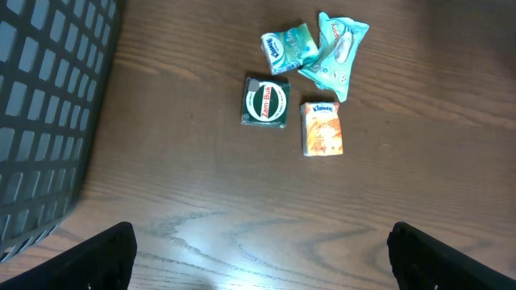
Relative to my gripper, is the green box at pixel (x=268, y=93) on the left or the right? right
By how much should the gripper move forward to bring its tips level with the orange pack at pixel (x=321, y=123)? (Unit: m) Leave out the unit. 0.263
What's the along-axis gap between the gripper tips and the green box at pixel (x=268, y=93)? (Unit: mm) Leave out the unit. 287
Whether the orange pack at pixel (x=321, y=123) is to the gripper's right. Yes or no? Yes
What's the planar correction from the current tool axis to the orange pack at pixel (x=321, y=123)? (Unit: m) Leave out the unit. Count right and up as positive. 0.083, -0.058
